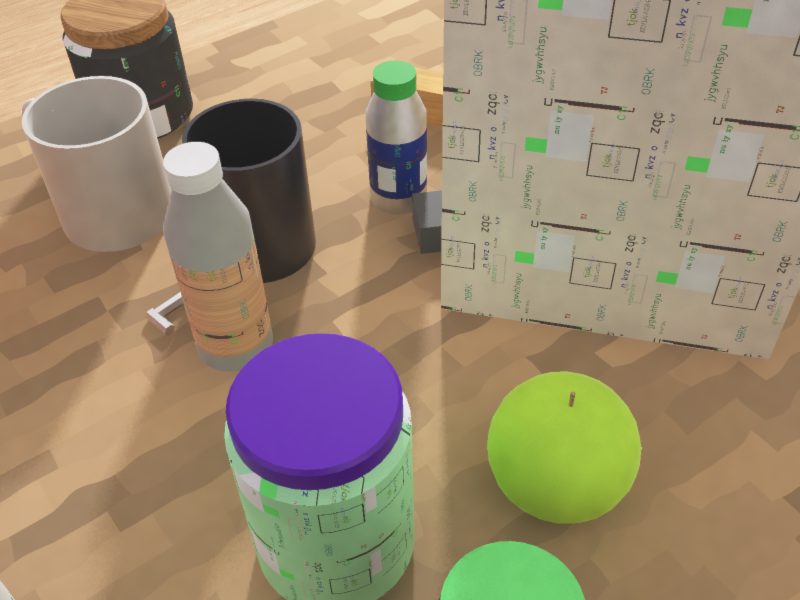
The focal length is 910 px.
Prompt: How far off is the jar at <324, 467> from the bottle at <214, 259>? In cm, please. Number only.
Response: 18.0

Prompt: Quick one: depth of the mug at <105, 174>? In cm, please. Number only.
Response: 62.3

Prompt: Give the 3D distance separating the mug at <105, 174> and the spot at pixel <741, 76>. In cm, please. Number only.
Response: 40.9

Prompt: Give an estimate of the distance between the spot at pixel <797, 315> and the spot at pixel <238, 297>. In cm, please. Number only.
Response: 37.0

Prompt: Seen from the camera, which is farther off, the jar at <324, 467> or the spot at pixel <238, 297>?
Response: spot at pixel <238, 297>

